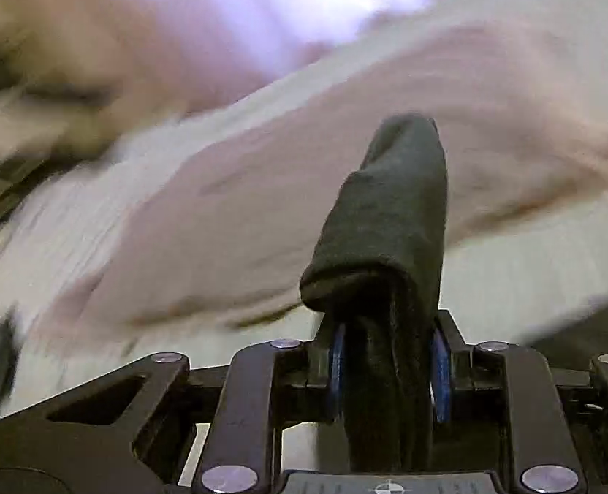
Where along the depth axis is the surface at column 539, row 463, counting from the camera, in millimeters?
Roughly 60 millimetres.
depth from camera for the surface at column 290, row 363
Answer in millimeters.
Roughly 99 millimetres.
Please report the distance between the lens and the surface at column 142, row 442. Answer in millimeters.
Roughly 70 millimetres.
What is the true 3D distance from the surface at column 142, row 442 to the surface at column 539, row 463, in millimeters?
Roughly 52 millimetres.
